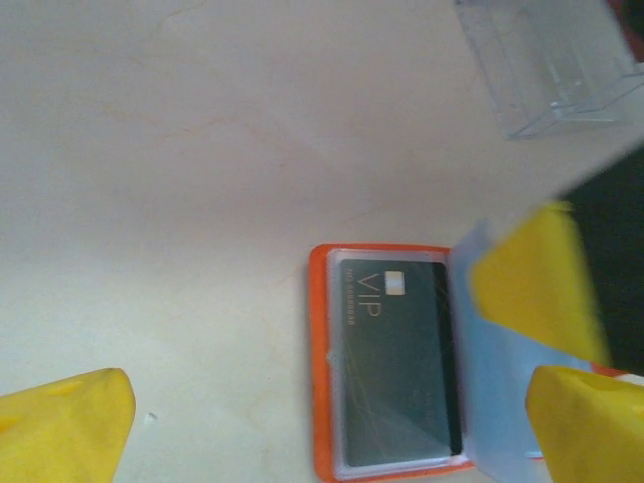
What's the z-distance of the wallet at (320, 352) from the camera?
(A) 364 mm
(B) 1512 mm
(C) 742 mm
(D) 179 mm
D
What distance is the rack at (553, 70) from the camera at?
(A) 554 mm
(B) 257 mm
B
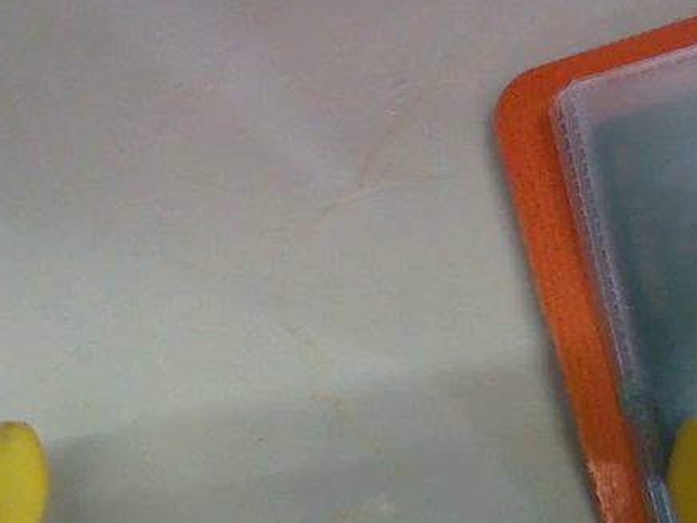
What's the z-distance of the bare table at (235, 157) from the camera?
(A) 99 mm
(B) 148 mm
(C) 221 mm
A
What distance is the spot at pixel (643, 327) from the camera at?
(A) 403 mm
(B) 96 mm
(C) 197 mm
B
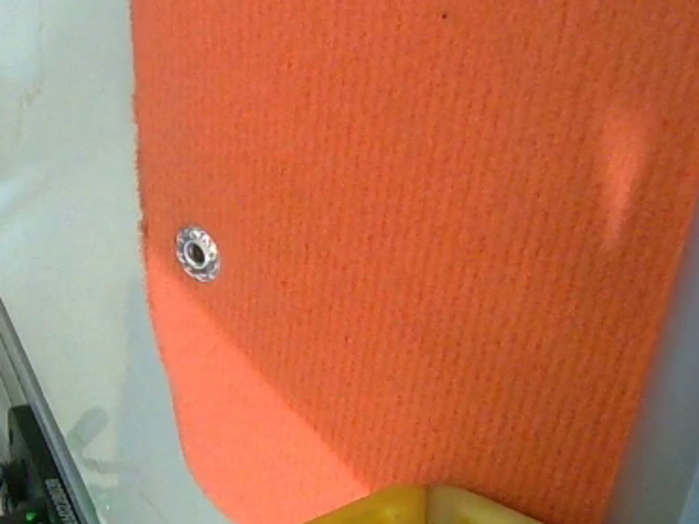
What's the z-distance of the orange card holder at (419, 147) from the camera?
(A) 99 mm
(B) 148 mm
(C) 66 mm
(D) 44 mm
A
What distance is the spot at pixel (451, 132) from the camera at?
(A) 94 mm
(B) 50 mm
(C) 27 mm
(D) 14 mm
A
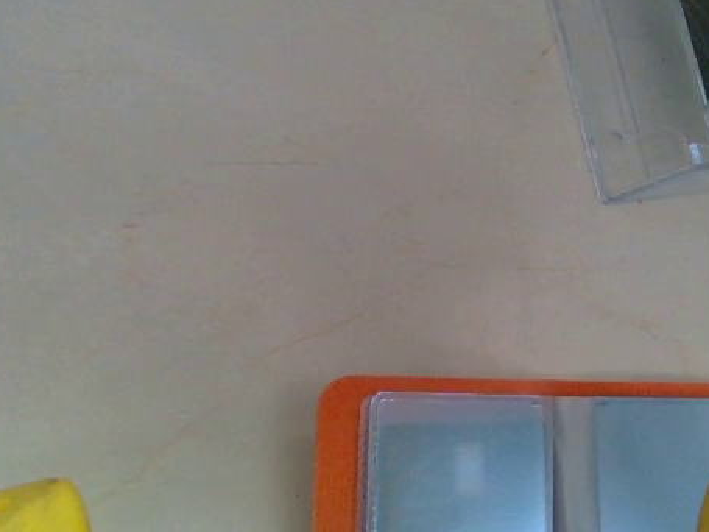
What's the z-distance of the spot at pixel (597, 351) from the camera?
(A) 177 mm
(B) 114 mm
A
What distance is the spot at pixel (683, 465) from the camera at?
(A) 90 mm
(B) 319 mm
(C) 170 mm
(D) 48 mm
C
